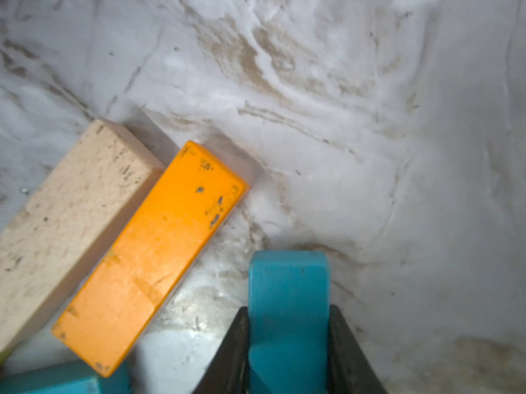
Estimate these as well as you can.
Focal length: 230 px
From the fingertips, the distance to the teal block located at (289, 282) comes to 0.023 meters.
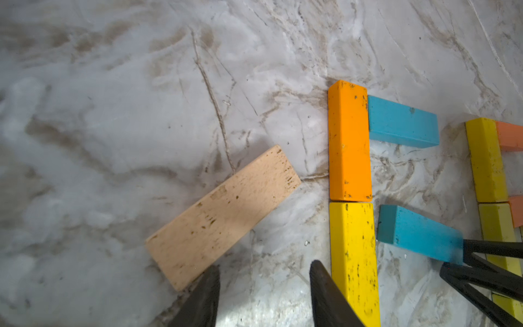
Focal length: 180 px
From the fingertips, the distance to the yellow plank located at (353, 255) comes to 0.073 meters.
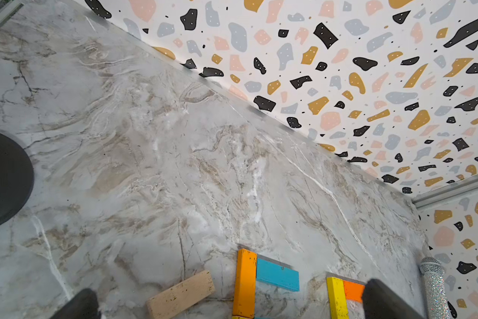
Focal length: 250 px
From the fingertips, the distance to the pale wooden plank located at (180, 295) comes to 0.265 meters.
